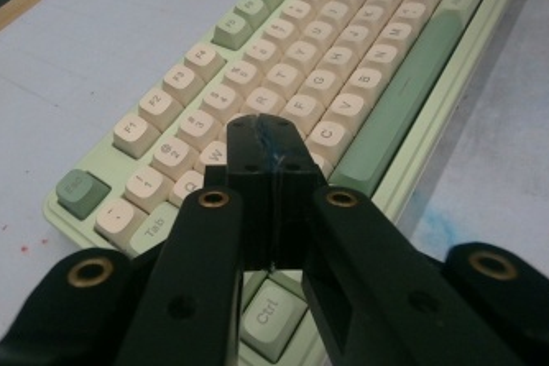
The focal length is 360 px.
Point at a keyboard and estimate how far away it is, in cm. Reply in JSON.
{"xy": [344, 50], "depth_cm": 18.4}
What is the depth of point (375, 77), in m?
0.170
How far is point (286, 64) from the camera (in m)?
0.185
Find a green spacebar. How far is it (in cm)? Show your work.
Location: (362, 164)
Opposite edges: (383, 92), (416, 111)
Size in pixels = sqrt((416 - 383)^2 + (111 - 92)^2) = 38 px
Actual size ≈ 1.7 cm
Depth = focal length * actual size / size in pixels = 360 * 1.7 / 38 = 16.1 cm
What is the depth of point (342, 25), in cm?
19.9
